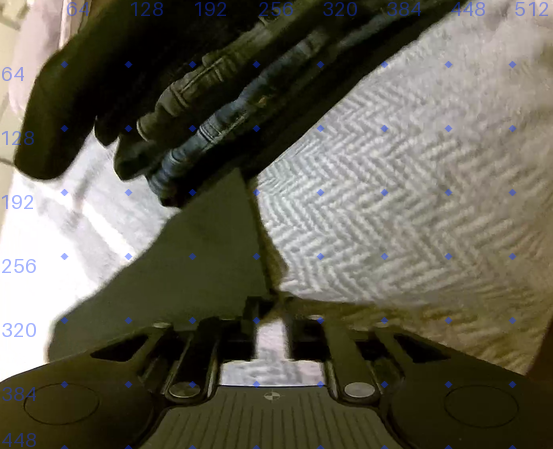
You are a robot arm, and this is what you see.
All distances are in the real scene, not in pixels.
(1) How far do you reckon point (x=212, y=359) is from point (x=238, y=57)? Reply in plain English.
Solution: Close to 174 millimeters.
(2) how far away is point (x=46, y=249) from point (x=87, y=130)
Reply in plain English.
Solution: I'd say 463 millimeters.
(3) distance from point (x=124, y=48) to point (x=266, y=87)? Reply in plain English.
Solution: 103 millimeters
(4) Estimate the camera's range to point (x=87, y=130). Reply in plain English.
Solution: The depth is 192 millimeters.
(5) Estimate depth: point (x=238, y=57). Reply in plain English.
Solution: Roughly 168 millimeters from the viewpoint.
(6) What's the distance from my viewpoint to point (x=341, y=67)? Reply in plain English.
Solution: Roughly 168 millimeters from the viewpoint.
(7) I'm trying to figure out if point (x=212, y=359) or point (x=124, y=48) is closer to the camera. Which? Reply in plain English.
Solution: Point (x=212, y=359) is closer to the camera.
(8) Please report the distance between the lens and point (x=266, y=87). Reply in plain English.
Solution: I'd say 181 millimeters.
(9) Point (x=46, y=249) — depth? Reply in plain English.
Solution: About 484 millimeters.
